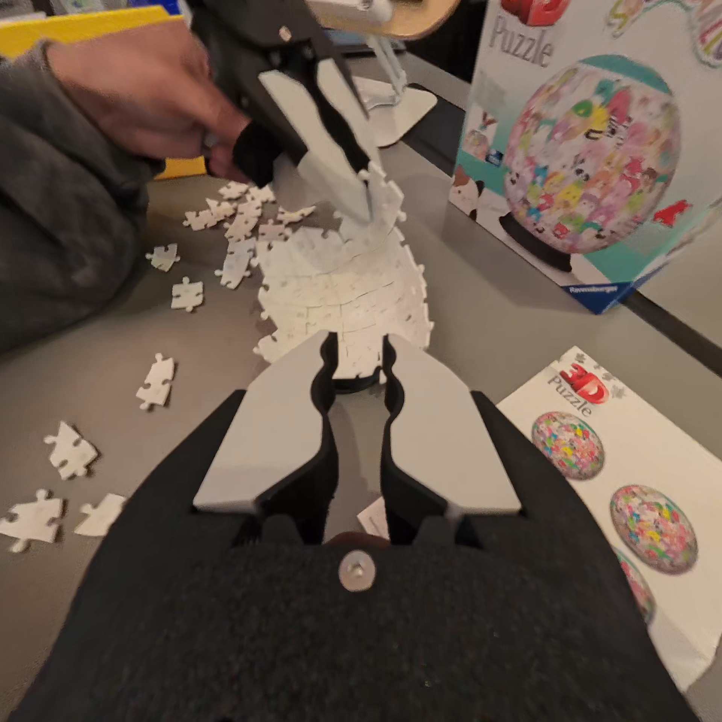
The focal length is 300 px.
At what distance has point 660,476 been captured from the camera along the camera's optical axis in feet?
0.63

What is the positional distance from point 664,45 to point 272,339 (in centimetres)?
27.0

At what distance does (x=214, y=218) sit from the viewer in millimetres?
332

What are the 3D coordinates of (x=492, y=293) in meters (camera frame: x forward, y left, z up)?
(0.270, -0.118, 0.060)

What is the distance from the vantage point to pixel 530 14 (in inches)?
7.58

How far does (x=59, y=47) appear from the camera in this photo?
183mm

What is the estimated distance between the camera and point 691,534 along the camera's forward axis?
0.18m

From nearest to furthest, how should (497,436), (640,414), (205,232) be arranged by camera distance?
(497,436) < (640,414) < (205,232)

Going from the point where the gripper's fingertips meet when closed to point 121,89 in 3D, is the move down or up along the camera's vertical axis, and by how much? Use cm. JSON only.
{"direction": "up", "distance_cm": 15.2}

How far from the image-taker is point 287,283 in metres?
0.23

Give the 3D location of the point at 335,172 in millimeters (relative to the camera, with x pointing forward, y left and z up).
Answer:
(179, 15, 112)

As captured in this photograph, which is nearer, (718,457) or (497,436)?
(497,436)

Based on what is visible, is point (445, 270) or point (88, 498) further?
point (445, 270)

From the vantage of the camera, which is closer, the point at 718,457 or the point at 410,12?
the point at 718,457

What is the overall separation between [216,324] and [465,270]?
0.23m

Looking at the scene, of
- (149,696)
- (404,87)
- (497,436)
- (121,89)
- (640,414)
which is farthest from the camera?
(404,87)

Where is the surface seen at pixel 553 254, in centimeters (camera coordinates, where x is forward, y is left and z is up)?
(26.0, -16.5, 9.1)

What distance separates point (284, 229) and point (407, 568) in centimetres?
33.4

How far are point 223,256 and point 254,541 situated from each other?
306mm

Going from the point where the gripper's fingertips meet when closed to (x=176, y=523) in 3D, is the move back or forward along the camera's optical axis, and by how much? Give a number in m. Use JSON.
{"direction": "back", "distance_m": 0.084}

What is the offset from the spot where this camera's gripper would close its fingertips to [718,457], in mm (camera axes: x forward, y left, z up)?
(53, -231, -73)

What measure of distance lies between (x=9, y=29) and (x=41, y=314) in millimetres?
436

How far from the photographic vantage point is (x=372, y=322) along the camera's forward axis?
22.2cm

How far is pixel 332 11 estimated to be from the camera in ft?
0.94

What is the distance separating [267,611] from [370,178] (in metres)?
0.22

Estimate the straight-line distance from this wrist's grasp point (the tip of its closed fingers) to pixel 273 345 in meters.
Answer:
0.10

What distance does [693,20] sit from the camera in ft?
0.47
